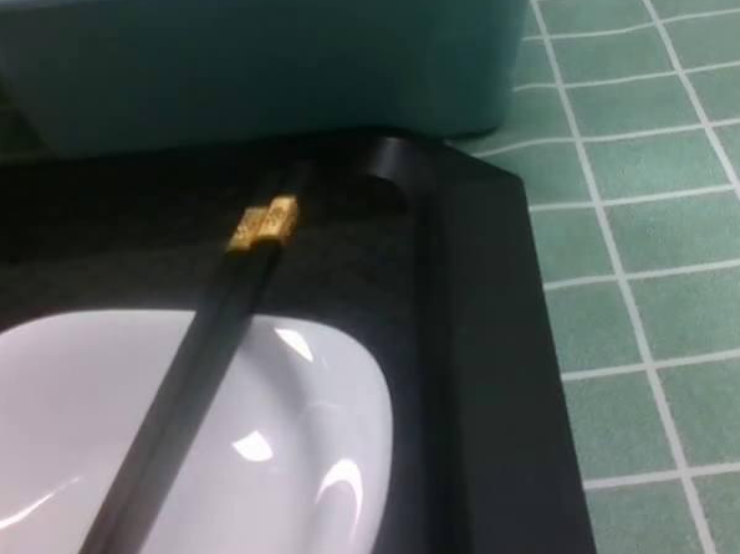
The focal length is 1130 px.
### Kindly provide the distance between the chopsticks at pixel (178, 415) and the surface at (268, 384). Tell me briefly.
My estimate is 27 millimetres.

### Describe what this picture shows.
A pair of black chopsticks with gold bands rests across a glossy white dish on a black tray, with a teal container behind it and a green checked surface underneath.

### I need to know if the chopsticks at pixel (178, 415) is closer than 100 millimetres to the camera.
No.

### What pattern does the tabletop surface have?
It has a grid of pale lines on a green background.

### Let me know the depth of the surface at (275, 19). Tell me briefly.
About 361 millimetres.

